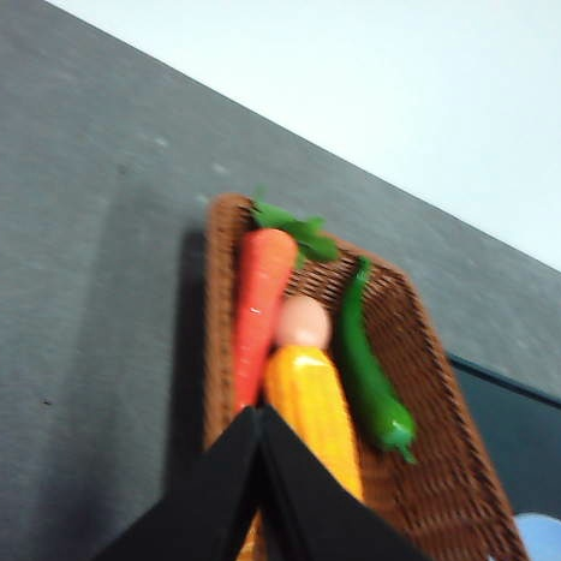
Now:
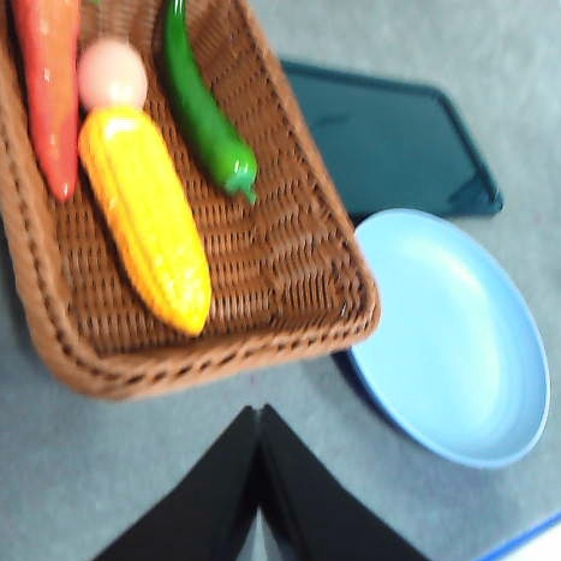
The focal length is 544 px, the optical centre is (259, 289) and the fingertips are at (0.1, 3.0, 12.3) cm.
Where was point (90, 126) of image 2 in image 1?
[280, 357]
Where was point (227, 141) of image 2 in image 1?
[387, 401]
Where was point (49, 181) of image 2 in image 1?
[234, 395]
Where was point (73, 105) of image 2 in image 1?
[268, 338]
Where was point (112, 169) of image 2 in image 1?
[294, 395]
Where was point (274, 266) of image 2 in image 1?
[419, 539]
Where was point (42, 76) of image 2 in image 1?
[252, 309]
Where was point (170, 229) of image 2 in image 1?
[338, 460]
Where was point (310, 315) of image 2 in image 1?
out of view
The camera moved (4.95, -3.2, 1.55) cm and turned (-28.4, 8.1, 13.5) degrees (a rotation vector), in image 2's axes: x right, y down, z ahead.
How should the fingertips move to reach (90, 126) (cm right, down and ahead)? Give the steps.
Same point in image 1: (280, 357)
Lens distortion: small
Corrected for the turn = (280, 357) rotated by (28.4, -8.1, -13.5) degrees = (183, 81)
Shift in x = 183 - 90 = 93 px
Pixels from centre = 183 - 259 = -76 px
Depth = (focal length * move right - pixels from centre * move ahead) / shift = (544 * 4.95 - (-76) * 1.55) / 93 = (2692.8 - (-117.8)) / 93 = 2810.6 / 93 = 30.2 cm
Right of the camera = (x - centre x) * depth / focal length = (90 - 259) * 30.2 / 544 = -9.4 cm
Down from the camera = (y - centre y) * depth / focal length = (126 - 289) * 30.2 / 544 = -9.0 cm
Offset = (right, down, depth) - fingertips = (-9.4, -9.0, 30.2) - (0.1, 3.0, 12.3) = (-9.5, -12.0, 17.9) cm
Between the fingers? no
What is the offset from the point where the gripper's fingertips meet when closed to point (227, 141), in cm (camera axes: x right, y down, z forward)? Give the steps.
Same point in image 1: (387, 401)
Lens distortion: small
Corrected for the turn = (387, 401) rotated by (28.4, -8.1, -13.5) degrees = (300, 103)
Shift in x = 300 - 227 = 73 px
Pixels from centre = 300 - 259 = 41 px
Depth = (focal length * move right - pixels from centre * move ahead) / shift = (544 * 4.95 - 41 * 1.55) / 73 = (2692.8 - 63.55) / 73 = 2629.25 / 73 = 36.0 cm
Right of the camera = (x - centre x) * depth / focal length = (227 - 259) * 36.0 / 544 = -2.1 cm
Down from the camera = (y - centre y) * depth / focal length = (141 - 289) * 36.0 / 544 = -9.8 cm
Offset = (right, down, depth) - fingertips = (-2.1, -9.8, 36.0) - (0.1, 3.0, 12.3) = (-2.2, -12.8, 23.7) cm
Between the fingers? no
